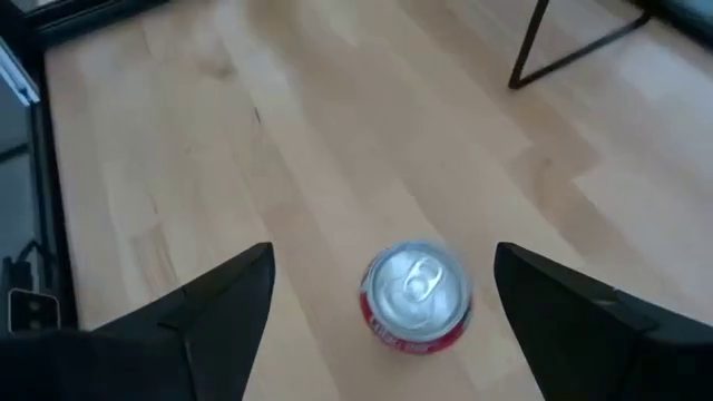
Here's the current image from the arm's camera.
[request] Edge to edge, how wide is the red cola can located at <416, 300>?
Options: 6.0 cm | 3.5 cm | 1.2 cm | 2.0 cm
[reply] 6.0 cm
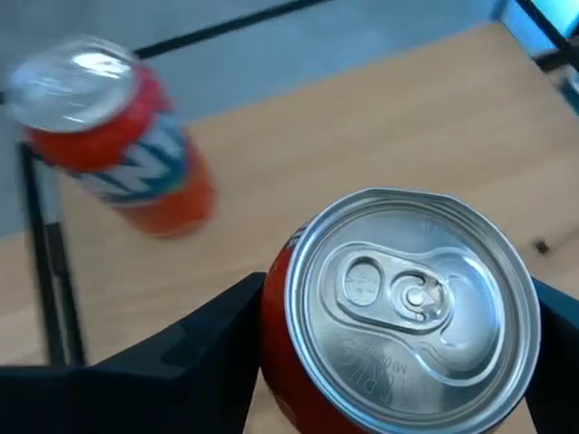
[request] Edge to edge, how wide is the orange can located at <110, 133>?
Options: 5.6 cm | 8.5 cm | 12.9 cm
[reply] 5.6 cm
